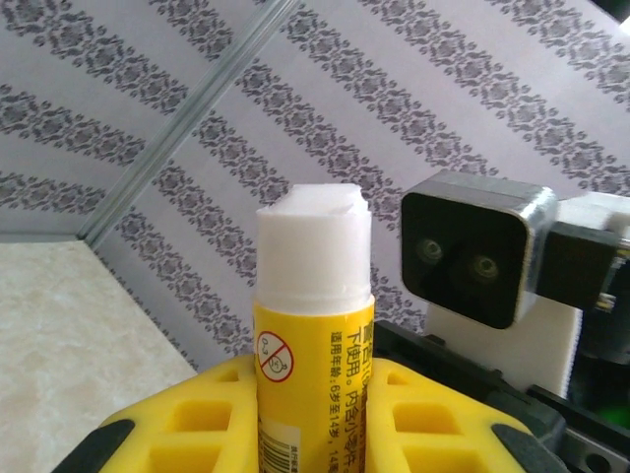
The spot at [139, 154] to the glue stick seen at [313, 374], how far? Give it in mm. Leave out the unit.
816

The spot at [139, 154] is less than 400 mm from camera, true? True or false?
False.

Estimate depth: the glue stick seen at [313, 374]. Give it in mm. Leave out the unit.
73

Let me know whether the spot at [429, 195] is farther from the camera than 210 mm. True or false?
False.

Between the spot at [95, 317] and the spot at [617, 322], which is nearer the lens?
spot at [617, 322]

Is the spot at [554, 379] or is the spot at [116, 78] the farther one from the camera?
spot at [116, 78]

